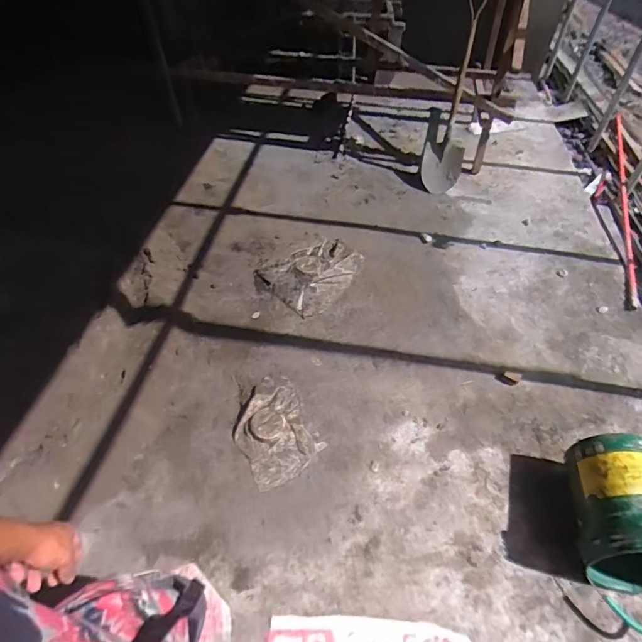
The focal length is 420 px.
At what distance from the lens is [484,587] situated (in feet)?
3.736

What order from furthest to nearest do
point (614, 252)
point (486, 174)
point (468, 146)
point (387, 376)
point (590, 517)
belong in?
point (468, 146) → point (486, 174) → point (614, 252) → point (387, 376) → point (590, 517)

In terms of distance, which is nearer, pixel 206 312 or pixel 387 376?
pixel 387 376

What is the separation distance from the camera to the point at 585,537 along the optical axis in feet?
3.432

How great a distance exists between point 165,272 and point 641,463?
1.863m

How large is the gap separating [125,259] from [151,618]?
1.543 meters

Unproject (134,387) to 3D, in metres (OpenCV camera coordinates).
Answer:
(-0.646, 0.231, 1.453)

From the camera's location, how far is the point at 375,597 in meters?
1.113

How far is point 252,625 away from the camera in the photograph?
106.8 centimetres

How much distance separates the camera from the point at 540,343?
167.0 cm

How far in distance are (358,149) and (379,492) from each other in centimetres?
202.6

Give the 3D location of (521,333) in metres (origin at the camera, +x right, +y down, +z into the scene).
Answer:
(0.810, 0.052, 1.704)

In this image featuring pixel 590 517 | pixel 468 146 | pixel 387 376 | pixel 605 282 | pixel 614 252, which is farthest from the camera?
pixel 468 146

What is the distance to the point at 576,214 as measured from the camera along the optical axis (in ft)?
7.047

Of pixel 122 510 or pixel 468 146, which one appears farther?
pixel 468 146

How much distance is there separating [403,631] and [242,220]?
6.006 ft

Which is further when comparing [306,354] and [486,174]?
[486,174]

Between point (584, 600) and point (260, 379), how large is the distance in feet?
3.760

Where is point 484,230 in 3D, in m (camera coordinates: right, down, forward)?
(0.799, -0.440, 2.055)

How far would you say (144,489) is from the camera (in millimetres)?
1279

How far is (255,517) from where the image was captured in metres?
1.241

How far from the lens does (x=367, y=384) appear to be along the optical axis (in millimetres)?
1541

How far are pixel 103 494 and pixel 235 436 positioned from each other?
16.46 inches
